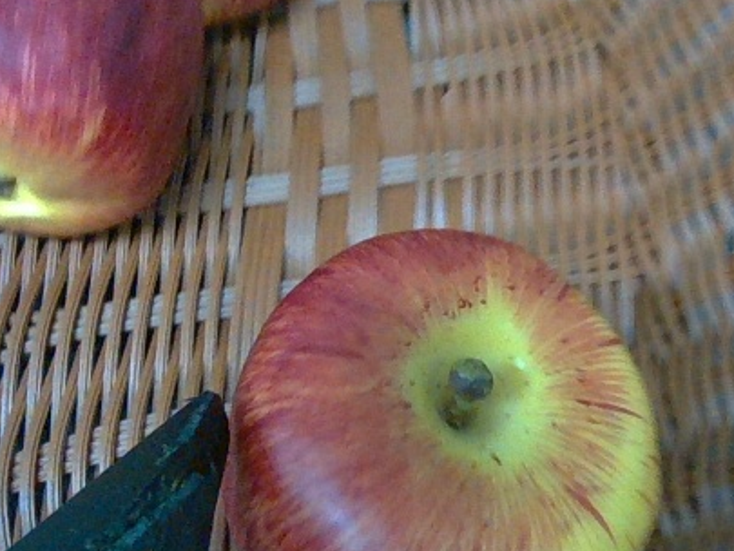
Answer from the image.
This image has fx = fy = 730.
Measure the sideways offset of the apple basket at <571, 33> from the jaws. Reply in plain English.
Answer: 26 mm to the right, approximately.
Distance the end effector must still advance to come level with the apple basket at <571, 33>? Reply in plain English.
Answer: That'd be 144 mm.
